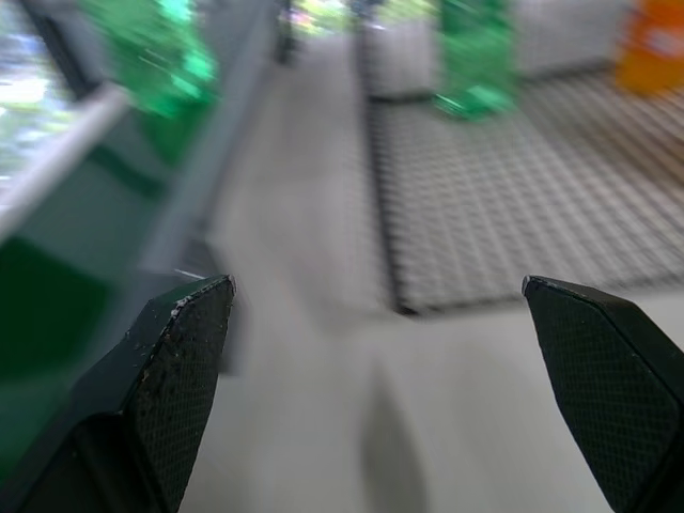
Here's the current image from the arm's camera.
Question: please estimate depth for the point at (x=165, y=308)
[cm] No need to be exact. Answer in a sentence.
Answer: The point at (x=165, y=308) has a depth from the camera of 7 cm.

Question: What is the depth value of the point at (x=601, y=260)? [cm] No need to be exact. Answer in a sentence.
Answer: The point at (x=601, y=260) appears at a camera distance of 21 cm.

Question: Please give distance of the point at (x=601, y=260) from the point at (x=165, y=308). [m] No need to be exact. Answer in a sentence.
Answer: Going straight from the point at (x=601, y=260) to the point at (x=165, y=308) covers 0.21 m.

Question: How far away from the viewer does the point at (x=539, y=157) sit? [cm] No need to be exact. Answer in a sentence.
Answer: The point at (x=539, y=157) sits 29 cm from the camera.

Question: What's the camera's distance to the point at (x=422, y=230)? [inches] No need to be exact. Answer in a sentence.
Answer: The point at (x=422, y=230) sits 10 in from the camera.

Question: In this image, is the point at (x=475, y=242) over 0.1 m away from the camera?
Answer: Yep.

